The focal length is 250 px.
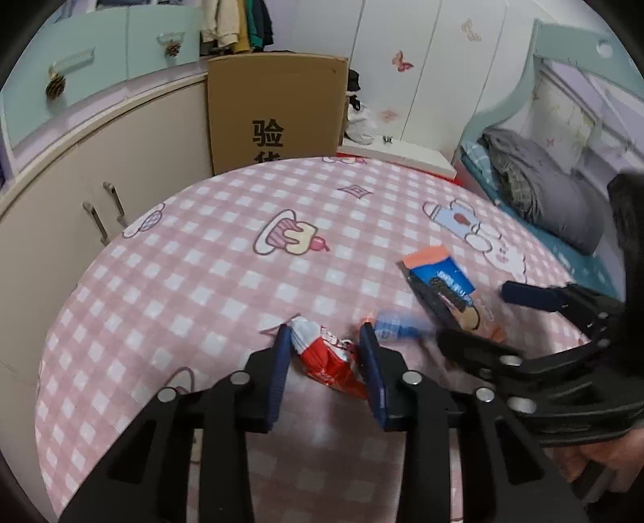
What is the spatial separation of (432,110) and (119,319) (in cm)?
161.4

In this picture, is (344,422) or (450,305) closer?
(344,422)

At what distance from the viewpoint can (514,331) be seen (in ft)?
0.491

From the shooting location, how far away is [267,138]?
0.720m

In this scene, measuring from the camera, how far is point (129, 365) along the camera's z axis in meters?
0.102

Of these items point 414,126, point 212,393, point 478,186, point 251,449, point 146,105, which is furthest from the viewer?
point 414,126

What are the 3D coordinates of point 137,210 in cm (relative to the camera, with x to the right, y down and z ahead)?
(-46.1, -14.6, 47.4)

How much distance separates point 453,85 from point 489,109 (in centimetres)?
29.2

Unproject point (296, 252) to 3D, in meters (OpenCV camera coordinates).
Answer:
(-0.019, -0.011, 0.173)

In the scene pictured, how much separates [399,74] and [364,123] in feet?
1.361

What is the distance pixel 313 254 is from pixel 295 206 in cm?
5.8

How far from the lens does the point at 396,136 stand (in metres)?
1.316

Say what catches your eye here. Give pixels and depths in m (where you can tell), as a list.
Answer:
- cardboard box (278, 112): 0.651 m
- grey quilt (555, 193)
- pink checked tablecloth (201, 281): 0.147 m

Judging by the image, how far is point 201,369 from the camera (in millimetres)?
112

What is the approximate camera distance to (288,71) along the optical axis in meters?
0.542

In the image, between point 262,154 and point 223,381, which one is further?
point 262,154

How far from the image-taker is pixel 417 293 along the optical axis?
163 mm

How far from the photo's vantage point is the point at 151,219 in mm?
178
